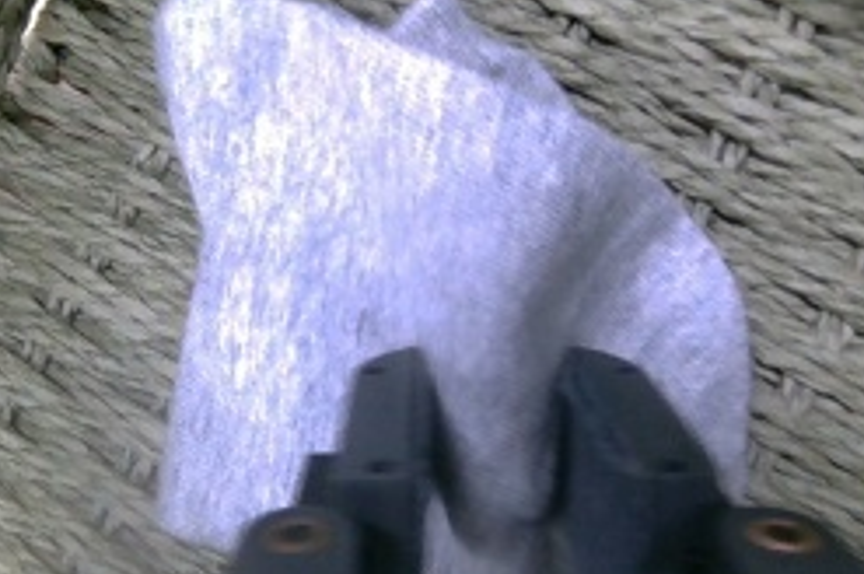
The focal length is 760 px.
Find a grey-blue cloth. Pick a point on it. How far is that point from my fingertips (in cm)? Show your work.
Where the fingertips would meet: at (485, 422), depth ≈ 11.2 cm
Grey-blue cloth: at (362, 253), depth ≈ 9.6 cm
Forward = object depth − fingertip depth = 9.6 − 11.2 = -1.6 cm
Right of the fingertips ≈ -1.7 cm
Down from the fingertips ≈ -2.2 cm
Total distance = √(forward² + right² + down²) = √((-1.6)² + (-1.7)² + (-2.2)²) = 3.2 cm
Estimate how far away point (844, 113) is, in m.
0.108
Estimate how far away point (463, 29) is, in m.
0.109
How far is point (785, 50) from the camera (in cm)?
10.9
